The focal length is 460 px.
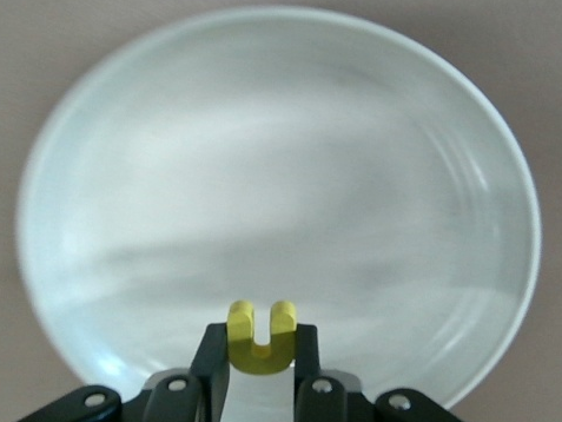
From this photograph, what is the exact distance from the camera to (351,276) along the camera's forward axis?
0.664ft

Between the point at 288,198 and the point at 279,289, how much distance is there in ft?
0.144

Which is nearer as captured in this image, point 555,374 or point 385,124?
point 385,124

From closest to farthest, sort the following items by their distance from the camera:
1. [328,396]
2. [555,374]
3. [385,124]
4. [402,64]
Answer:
[328,396]
[402,64]
[385,124]
[555,374]

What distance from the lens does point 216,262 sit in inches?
7.95

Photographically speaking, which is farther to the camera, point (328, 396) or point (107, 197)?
point (107, 197)

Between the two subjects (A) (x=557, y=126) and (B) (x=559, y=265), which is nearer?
(A) (x=557, y=126)

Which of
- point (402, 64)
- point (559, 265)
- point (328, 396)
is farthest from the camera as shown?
point (559, 265)

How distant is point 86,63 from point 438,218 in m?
0.153

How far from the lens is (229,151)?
0.181 metres

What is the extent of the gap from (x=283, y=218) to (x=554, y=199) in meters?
0.115

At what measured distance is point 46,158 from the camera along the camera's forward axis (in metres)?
0.164

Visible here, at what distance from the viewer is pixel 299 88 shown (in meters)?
0.168

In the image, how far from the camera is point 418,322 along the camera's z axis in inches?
8.18

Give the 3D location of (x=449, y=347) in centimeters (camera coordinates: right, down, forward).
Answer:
(7.5, 6.0, 20.3)

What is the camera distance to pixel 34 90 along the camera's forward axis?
178 millimetres

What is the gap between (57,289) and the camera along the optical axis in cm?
19.0

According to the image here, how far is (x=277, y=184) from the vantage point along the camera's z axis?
0.186 metres

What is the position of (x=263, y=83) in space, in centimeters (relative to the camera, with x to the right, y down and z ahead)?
(-0.6, -4.7, 16.7)

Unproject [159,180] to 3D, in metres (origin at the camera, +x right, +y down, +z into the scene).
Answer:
(-0.049, -0.012, 0.186)

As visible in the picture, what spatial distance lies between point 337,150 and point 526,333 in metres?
0.131

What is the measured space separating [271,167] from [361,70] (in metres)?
0.052

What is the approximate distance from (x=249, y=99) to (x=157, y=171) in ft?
0.157
